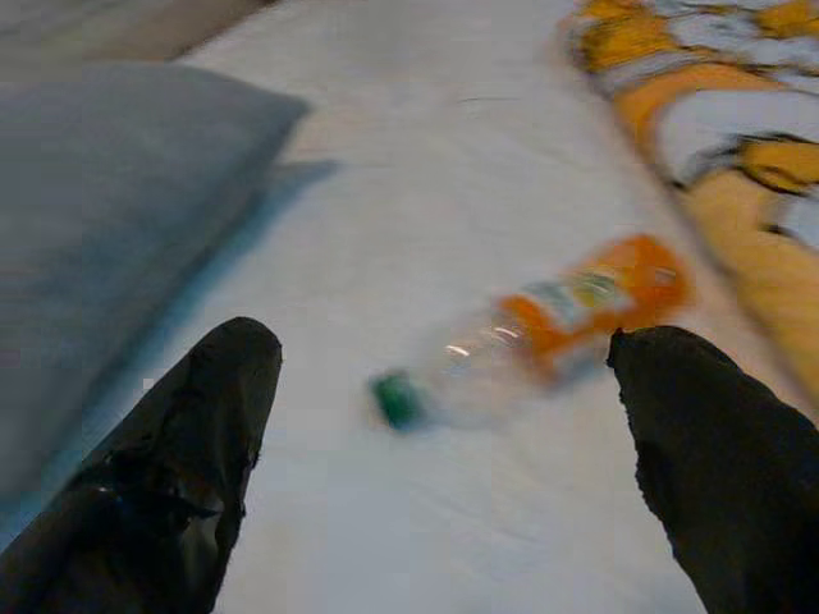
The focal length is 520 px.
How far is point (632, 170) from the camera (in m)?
0.427
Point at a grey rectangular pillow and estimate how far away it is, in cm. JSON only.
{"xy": [132, 163], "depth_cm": 35.1}
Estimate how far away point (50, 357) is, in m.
0.281
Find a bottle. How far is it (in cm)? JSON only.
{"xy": [547, 331], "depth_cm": 26.6}
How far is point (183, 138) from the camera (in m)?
0.385
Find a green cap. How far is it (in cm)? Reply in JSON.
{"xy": [393, 390], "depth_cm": 27.9}
